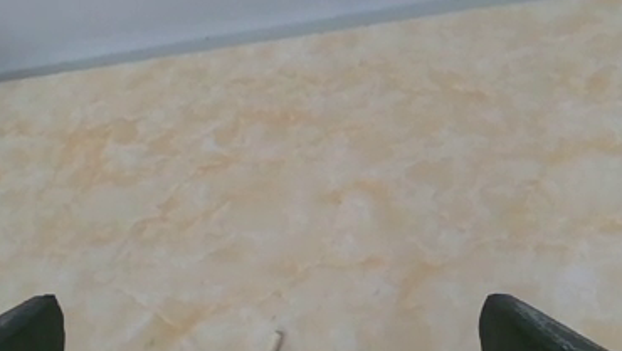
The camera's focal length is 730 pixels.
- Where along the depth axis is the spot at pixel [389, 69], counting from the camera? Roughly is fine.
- about 53 centimetres
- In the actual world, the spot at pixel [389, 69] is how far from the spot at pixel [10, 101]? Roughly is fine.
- about 37 centimetres
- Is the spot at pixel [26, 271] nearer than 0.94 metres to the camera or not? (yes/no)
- yes
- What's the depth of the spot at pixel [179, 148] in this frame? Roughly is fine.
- about 56 centimetres
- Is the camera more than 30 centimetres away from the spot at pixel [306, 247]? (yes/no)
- yes
